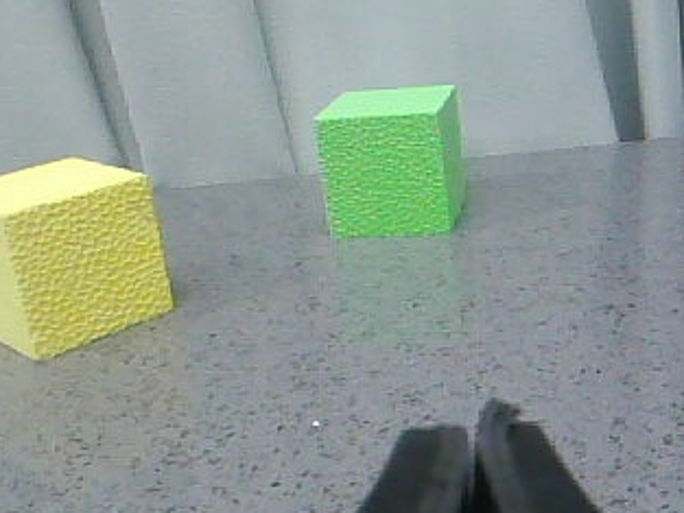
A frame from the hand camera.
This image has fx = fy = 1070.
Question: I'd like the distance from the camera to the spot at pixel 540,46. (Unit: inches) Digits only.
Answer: 24.3

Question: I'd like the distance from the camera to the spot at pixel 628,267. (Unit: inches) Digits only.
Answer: 17.3

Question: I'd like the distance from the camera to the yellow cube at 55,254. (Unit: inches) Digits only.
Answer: 16.8

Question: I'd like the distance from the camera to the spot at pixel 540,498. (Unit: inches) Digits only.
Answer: 3.8

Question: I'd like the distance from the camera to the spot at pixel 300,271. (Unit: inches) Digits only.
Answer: 19.2

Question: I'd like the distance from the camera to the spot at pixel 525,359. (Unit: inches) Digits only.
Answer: 14.6

